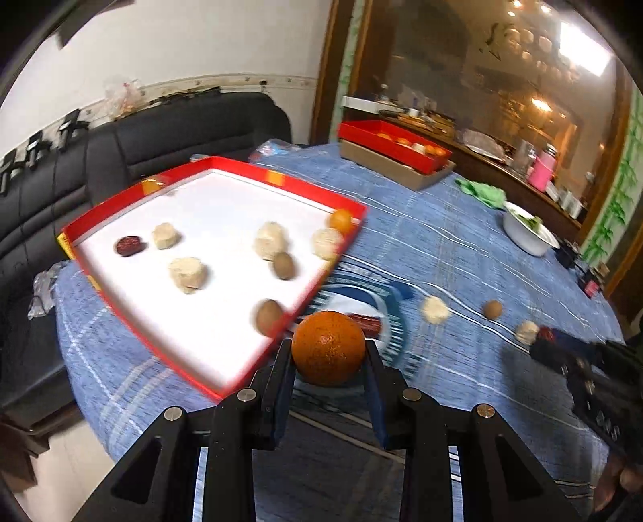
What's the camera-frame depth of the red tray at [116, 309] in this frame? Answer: about 5.0 inches
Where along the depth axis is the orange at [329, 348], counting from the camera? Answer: about 3.9 inches
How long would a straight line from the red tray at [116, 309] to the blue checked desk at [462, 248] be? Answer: about 15.7 inches
